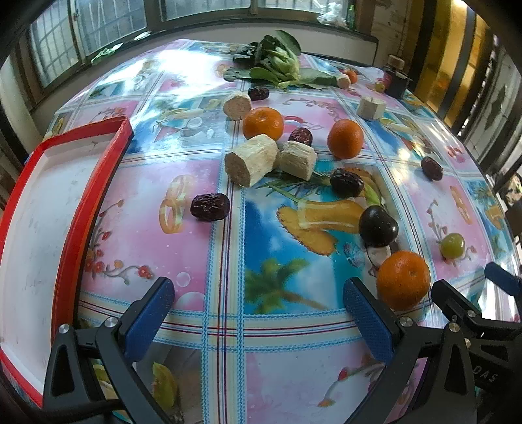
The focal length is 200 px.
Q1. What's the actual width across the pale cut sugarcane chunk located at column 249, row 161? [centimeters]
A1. Just about 2.6 centimeters.

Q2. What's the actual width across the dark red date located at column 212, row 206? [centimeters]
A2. Just about 1.7 centimeters.

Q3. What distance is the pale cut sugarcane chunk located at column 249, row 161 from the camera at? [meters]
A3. It's roughly 0.125 meters from the lens.

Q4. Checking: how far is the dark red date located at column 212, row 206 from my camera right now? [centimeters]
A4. I'd estimate 12.0 centimeters.

